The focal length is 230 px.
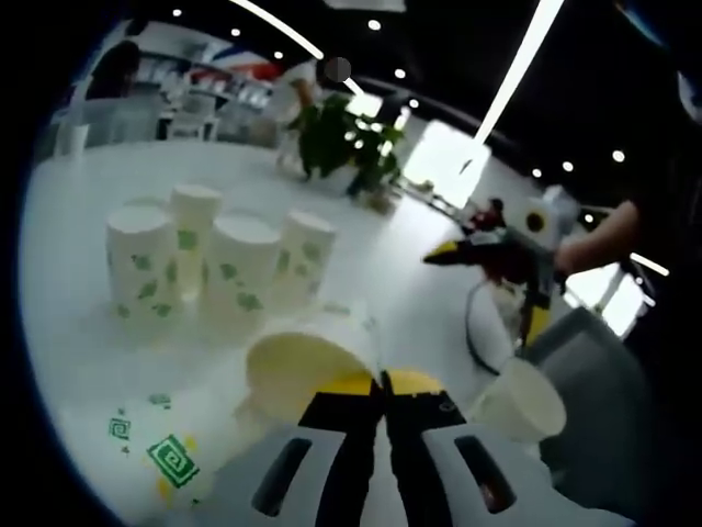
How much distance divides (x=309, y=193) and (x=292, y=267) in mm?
478

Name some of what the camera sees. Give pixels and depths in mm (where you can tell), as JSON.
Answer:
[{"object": "potted plant", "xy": [351, 143], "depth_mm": 587}, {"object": "paper cup", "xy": [313, 368], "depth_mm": 95}, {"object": "black cable", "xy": [476, 356]}]

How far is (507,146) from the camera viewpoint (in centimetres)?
387.2

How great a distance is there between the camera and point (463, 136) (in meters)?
4.33

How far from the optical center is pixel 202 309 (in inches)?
5.35

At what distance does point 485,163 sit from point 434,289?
16.968 ft

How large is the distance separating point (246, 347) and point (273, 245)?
0.08m

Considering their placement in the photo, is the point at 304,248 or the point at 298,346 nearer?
the point at 298,346

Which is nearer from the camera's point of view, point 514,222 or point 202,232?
point 202,232

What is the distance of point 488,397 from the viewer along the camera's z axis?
126 mm

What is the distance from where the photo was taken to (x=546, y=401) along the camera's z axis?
11.2cm

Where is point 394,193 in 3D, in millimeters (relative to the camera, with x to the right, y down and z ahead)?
(66, -258, 761)

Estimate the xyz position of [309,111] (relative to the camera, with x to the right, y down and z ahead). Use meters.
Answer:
(-0.192, -0.469, 0.556)

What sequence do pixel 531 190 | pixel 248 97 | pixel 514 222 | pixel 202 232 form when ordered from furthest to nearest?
pixel 531 190 > pixel 248 97 > pixel 514 222 > pixel 202 232

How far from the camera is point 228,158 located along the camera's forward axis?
59.3cm

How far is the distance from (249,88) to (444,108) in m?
3.84

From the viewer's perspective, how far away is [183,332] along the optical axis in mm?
129

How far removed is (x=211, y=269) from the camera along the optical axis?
123mm
